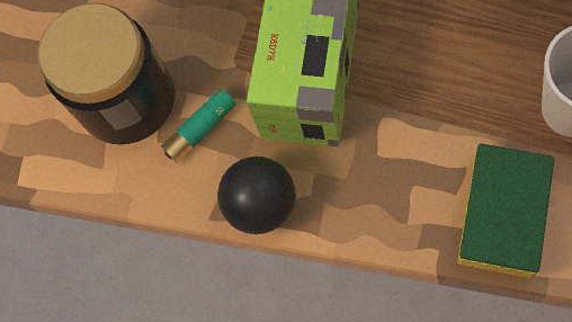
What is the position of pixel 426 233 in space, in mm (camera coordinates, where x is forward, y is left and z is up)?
(660, -104, -54)

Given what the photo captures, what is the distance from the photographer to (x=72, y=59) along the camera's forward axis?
626 millimetres

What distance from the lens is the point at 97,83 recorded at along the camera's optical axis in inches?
24.33

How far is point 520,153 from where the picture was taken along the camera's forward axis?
641 mm

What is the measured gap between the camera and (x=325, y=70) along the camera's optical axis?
2.047 feet

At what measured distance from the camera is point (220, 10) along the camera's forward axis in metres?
0.736

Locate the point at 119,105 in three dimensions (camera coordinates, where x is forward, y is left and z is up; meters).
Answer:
(0.636, 0.116, 0.039)

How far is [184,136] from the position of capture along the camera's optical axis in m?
0.686

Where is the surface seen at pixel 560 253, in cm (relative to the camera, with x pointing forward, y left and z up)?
(64.4, -20.0, -6.8)

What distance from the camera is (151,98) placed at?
0.662 m

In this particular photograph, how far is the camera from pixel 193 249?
1658 millimetres

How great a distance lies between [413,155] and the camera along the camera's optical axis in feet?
2.228
